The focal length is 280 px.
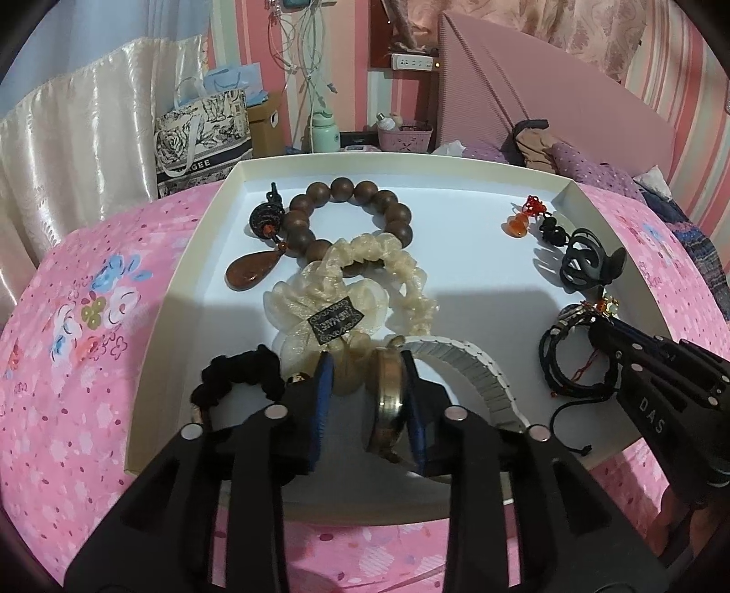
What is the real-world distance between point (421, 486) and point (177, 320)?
149 mm

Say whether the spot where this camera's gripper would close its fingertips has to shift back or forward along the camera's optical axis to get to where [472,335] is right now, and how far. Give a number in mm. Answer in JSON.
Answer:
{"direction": "forward", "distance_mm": 21}

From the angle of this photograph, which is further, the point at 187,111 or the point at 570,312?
the point at 187,111

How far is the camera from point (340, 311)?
134 millimetres

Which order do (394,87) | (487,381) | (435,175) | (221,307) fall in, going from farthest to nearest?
(394,87)
(435,175)
(221,307)
(487,381)

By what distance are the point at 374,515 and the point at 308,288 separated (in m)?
0.112

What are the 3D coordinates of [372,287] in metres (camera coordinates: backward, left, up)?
(-0.144, -0.004, 0.002)

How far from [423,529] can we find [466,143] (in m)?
1.075

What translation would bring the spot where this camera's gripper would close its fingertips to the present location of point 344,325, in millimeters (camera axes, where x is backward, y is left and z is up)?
(-1, 9, 18)

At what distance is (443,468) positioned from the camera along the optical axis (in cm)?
6.4

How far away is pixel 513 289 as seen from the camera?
0.172 m

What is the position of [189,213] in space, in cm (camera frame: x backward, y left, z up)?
(-21.3, 15.8, 6.9)

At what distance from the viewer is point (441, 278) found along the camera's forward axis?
0.577ft

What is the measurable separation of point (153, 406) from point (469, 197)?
0.900 ft

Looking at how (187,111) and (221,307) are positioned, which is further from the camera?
(187,111)

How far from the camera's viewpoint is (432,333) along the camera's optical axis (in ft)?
0.499

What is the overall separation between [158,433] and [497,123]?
1.169 meters

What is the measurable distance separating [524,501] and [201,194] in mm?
311

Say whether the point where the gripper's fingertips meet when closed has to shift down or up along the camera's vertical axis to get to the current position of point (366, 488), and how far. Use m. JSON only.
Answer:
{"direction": "down", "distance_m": 0.052}

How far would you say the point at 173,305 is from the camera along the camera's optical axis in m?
0.127

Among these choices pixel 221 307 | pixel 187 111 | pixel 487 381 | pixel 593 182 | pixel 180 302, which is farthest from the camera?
pixel 593 182

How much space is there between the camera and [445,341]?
0.368ft

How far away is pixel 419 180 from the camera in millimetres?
232

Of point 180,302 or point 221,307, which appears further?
point 221,307

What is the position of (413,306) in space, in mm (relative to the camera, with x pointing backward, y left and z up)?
(-137, -24, -8)

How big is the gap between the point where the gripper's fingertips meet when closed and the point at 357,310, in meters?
0.026

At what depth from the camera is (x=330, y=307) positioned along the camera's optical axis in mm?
135
